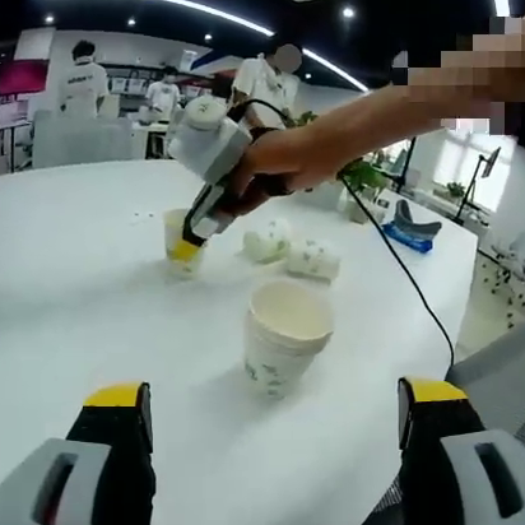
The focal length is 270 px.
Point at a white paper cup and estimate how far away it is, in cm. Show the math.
Pixel: (312, 259)
Edges: (289, 254), (339, 263)
Size in pixels = sqrt((339 - 289)^2 + (263 - 254)^2) = 51 px
Real size ≈ 8.6 cm
Depth = focal length * real size / size in pixels = 270 * 8.6 / 51 = 45.5 cm
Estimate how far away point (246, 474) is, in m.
0.167
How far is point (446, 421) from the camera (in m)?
0.066
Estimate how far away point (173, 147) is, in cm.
24.9
